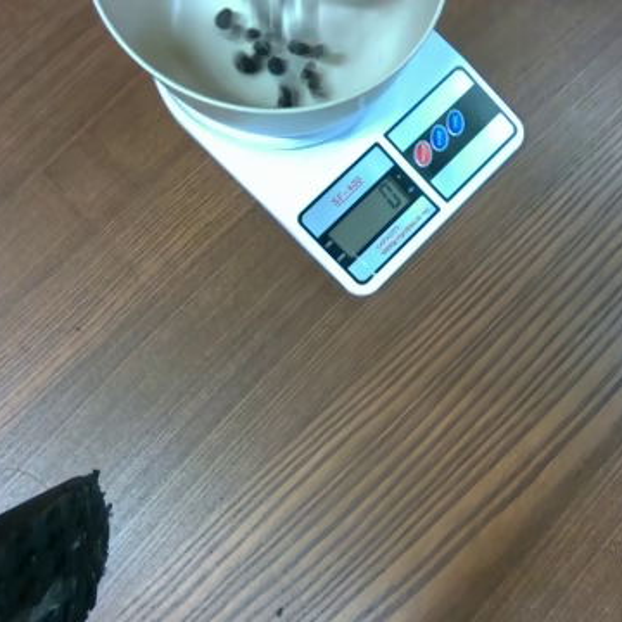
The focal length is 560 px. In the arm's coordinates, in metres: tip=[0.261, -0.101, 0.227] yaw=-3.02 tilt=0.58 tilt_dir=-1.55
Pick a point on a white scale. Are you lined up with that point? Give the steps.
White scale: at (365, 189)
Spot straight below the gripper: (352, 418)
Offset right in the image ≈ 0.005 m
Offset up in the image ≈ 0.134 m
Image right, in the arm's axes = (cos(yaw), sin(yaw)) = (cos(-3.02), sin(-3.02)) = (-0.993, -0.121)
Image up, in the arm's axes = (-sin(yaw), cos(yaw)) = (0.121, -0.993)
Move = offset right × image right + offset up × image up = 0.005 × (-0.993, -0.121) + 0.134 × (0.121, -0.993) = (0.011, -0.134) m
Target = tip + move = (0.261, -0.101) + (0.011, -0.134) = (0.272, -0.235) m
Length of the move = √(0.011² + (-0.134)²) = 0.134 m
Lined up (within 0.02 m)? 0.134 ≥ 0.02, so no
